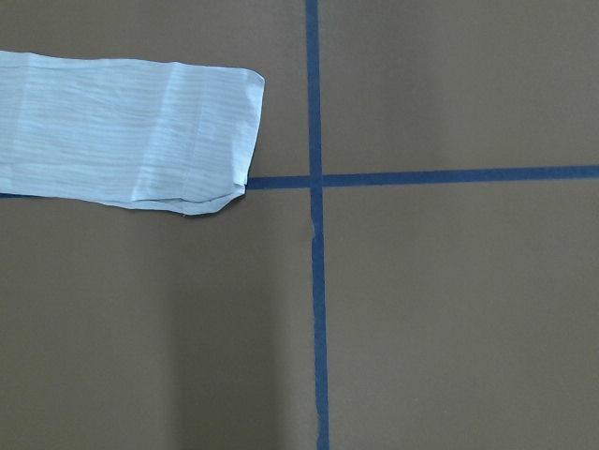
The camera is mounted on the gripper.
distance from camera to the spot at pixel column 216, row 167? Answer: Approx. 13.8 in.
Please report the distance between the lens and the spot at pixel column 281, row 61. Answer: Approx. 13.9 in.
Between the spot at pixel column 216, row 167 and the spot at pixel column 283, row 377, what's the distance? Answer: Approx. 7.0 in.
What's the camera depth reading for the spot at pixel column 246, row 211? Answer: Approx. 13.9 in.
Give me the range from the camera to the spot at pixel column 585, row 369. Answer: Approx. 13.3 in.
